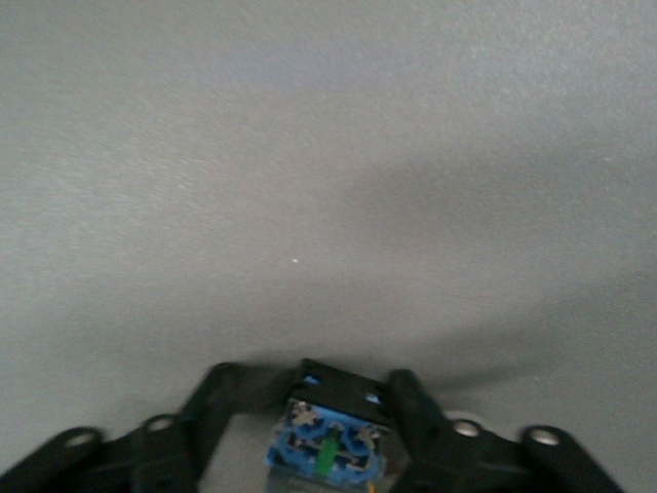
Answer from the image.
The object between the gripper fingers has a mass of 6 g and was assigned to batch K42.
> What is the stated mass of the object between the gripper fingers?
6 g
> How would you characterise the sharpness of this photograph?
Somewhat soft and grainy
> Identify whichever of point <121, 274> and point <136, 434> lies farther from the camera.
Point <121, 274>.
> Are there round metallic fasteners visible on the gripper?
Yes, there are.
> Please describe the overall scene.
A black two-fingered gripper reaches in from the bottom edge of the view, with a small blue and black object bearing a green patch between its fingers. Behind it is a plain grey surface with soft shadows, which is otherwise almost empty.
